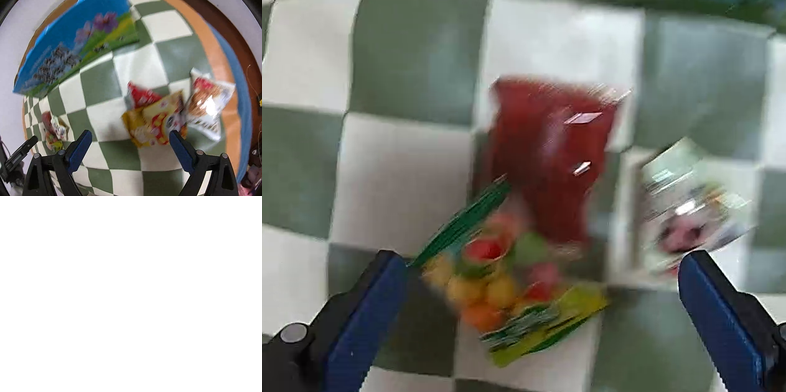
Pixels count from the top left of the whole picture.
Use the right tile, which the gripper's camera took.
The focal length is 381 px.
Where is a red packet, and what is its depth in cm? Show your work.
Position in the image: (553, 153)
Edges: (527, 212), (559, 82)
Size in pixels = √((559 - 527)² + (212 - 82)²) = 134 px
Real size ≈ 6.4 cm
Distance = focal length × real size / size in pixels = 381 × 6.4 / 134 = 18.2 cm
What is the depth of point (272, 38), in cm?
19.9
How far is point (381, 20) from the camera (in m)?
0.194
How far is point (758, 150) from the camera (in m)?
0.179
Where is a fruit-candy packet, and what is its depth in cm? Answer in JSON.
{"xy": [503, 287], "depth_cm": 17.8}
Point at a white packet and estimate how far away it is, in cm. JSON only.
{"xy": [687, 214], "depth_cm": 17.9}
